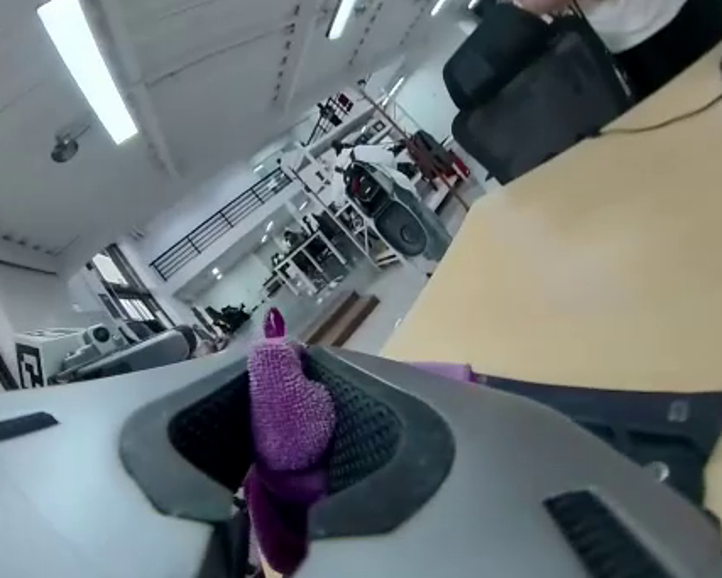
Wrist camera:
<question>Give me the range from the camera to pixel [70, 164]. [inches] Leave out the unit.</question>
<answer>42.6</answer>
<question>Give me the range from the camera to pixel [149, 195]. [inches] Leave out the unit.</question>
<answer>89.7</answer>
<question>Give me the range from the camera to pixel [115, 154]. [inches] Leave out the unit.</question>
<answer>56.7</answer>
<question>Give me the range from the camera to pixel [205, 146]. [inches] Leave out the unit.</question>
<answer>97.9</answer>
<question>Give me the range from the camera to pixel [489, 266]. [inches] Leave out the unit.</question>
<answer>21.2</answer>
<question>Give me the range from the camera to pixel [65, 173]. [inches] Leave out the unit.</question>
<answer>43.1</answer>
